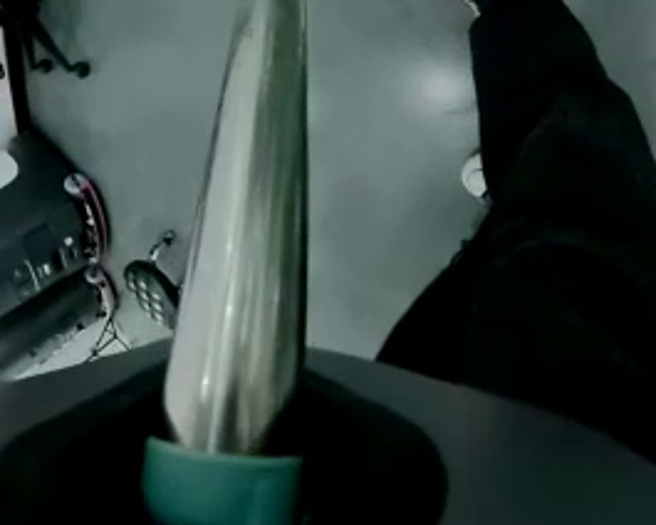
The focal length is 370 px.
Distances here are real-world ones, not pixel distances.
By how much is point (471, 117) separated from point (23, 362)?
9.191 feet

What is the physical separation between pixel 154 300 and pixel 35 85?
1.33 metres

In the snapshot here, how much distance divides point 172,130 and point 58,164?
3.386ft

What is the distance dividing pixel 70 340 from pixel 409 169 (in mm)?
2673

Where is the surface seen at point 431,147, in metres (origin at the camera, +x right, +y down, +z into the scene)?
(0.237, -0.243, 0.814)

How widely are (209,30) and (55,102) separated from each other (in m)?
1.19

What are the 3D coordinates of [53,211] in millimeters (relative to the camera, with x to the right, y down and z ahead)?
(-1350, -184, 1535)

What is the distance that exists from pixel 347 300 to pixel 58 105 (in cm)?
164.1

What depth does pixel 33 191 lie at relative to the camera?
150.9 cm

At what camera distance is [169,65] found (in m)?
0.97

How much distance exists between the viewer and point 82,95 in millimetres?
1272

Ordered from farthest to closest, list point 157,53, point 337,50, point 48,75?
1. point 48,75
2. point 157,53
3. point 337,50

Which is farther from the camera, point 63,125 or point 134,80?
point 63,125

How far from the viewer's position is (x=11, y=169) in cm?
148.2

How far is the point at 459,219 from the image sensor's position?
2.965ft

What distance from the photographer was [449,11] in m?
0.61

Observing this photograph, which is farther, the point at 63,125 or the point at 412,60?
the point at 63,125

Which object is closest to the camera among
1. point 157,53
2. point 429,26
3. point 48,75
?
point 429,26

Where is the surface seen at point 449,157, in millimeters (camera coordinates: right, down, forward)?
(274, -219, 814)

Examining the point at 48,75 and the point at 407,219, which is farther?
the point at 48,75

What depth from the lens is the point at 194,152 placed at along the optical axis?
3.837ft

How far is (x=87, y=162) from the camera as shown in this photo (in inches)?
62.01

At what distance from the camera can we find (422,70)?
710 millimetres
